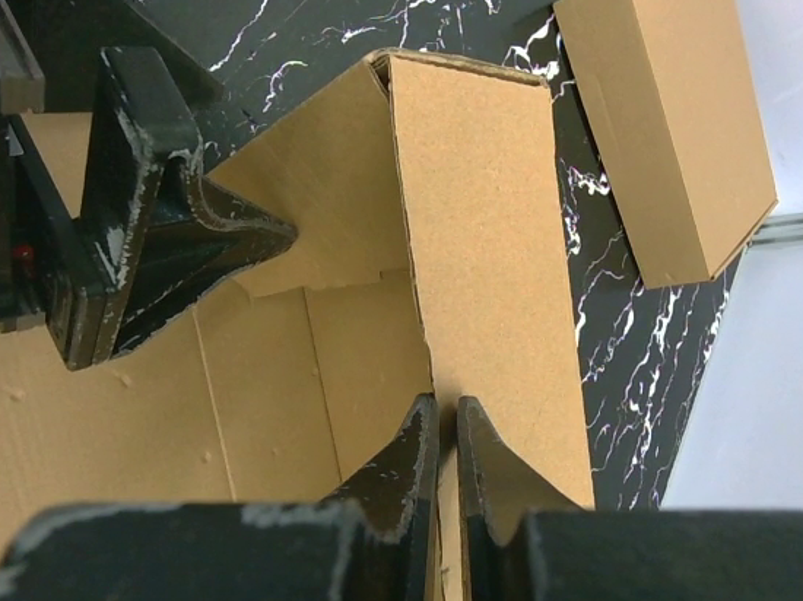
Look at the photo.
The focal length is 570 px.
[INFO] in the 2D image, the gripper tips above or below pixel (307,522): above
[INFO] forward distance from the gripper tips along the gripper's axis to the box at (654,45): 36.7 cm
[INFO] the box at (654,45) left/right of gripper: right
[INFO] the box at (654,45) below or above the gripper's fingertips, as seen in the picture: above
